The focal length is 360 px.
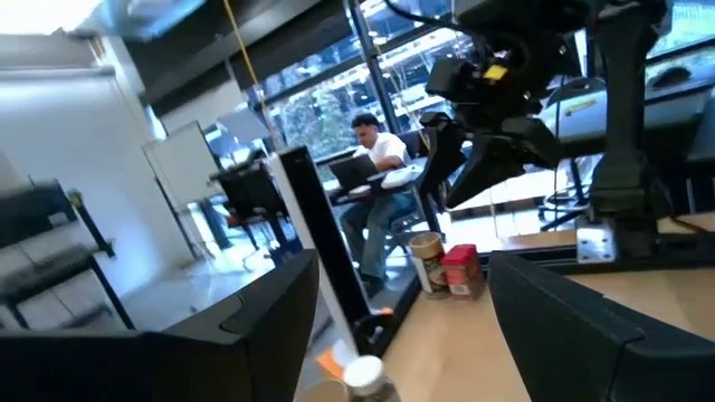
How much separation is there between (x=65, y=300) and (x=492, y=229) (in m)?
3.666

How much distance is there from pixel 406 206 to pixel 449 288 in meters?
2.104

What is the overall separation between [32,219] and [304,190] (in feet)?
7.017

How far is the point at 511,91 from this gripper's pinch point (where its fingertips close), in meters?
0.312

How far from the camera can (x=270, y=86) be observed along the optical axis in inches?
139.27

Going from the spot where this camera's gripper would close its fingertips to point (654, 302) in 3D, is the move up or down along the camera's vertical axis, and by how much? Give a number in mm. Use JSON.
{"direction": "down", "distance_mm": 111}

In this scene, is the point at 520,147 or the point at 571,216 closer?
the point at 520,147

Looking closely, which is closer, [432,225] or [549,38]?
[549,38]

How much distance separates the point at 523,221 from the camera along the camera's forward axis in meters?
2.855

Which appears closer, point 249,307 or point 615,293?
point 249,307

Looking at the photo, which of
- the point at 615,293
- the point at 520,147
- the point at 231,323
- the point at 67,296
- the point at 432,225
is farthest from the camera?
the point at 67,296

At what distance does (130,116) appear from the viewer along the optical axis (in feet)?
13.060

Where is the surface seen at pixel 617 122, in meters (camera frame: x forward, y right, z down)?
(0.526, 0.377, -0.121)

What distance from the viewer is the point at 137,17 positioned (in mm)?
3214

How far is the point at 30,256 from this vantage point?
261.0 cm

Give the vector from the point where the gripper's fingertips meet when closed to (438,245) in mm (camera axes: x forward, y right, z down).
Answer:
(535, 128, 53)

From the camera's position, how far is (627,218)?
0.540 meters

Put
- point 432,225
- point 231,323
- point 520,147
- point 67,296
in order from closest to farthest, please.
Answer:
1. point 231,323
2. point 520,147
3. point 432,225
4. point 67,296

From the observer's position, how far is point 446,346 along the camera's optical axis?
53.8 cm

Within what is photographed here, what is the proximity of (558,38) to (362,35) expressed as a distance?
2.951 m

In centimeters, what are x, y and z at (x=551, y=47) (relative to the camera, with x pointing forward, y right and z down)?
(35.3, 18.8, -15.5)

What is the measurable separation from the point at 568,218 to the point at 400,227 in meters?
1.194

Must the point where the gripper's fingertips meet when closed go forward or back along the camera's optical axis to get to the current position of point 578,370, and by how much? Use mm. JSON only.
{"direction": "back", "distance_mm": 43}

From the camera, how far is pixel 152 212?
412.1 centimetres

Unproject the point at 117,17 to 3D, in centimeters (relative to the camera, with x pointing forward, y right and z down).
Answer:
(316.0, -214.7, -165.8)

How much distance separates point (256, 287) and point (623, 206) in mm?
597

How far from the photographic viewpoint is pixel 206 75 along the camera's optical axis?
375.0cm
